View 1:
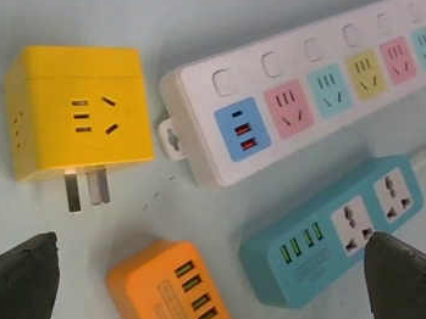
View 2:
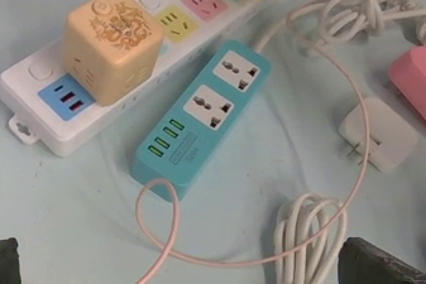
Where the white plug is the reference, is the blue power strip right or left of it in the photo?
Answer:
left
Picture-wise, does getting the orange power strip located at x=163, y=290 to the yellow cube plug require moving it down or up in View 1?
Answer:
up
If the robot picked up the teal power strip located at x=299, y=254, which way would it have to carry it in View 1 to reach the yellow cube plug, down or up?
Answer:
up
